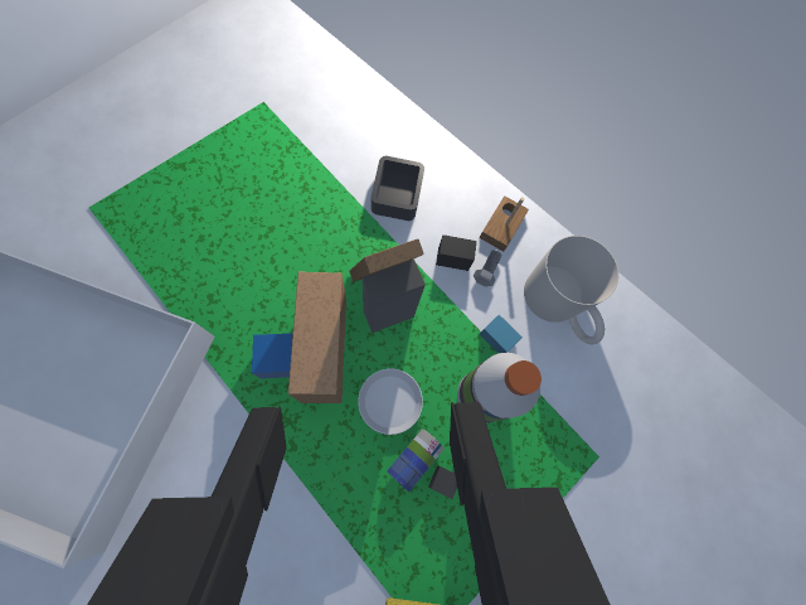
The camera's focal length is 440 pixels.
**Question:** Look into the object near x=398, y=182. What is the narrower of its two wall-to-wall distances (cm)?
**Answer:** about 5cm

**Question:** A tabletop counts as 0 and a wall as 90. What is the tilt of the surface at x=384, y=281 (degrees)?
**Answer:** about 0°

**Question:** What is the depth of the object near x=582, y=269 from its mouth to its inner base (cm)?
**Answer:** about 8cm

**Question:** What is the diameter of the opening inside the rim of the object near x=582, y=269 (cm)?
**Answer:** about 8cm

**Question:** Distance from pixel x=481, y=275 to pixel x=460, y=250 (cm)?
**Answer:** about 4cm

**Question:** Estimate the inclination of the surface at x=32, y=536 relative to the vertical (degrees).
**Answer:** about 0°

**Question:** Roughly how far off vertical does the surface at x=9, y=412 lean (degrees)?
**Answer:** about 90°

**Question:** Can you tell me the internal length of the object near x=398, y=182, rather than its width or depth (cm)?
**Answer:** about 6cm

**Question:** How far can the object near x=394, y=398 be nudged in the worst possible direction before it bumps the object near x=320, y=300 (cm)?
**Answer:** about 2cm

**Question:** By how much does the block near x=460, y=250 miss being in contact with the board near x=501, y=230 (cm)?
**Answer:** about 3cm

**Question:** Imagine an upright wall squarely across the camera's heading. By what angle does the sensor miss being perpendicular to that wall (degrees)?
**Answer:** about 19°

